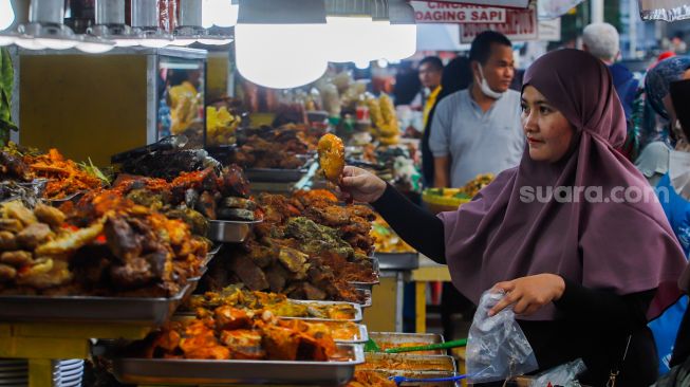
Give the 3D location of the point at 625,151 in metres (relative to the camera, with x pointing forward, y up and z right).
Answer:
(6.39, 0.28, 1.91)

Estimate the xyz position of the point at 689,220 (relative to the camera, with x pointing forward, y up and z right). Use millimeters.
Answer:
(4859, -139, 1783)

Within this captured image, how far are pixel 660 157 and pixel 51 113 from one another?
3.73m

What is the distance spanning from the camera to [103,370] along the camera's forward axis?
3178mm

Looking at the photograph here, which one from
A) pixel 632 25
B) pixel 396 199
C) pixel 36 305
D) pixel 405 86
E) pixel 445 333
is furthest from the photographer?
pixel 632 25

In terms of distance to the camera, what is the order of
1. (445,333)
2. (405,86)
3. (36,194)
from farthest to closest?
(405,86) > (445,333) > (36,194)

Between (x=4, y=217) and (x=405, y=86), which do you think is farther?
(x=405, y=86)

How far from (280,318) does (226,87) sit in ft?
15.1

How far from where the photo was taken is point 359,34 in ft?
14.6

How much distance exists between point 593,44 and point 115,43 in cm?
679

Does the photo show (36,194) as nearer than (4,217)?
No

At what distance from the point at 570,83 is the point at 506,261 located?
2.38 ft

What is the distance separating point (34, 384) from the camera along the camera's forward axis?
2.39 metres

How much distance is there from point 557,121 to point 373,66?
15378mm

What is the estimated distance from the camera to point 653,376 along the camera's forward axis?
3.37m

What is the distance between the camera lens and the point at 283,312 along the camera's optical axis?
305cm

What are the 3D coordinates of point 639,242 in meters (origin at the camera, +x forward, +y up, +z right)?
(3.27, -0.17, 1.03)

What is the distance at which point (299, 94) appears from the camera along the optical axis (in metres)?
9.61

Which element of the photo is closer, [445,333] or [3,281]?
[3,281]

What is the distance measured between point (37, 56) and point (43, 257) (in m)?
2.62

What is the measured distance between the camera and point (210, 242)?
2.95 m

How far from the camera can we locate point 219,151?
5.90 metres

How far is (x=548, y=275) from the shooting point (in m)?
3.15
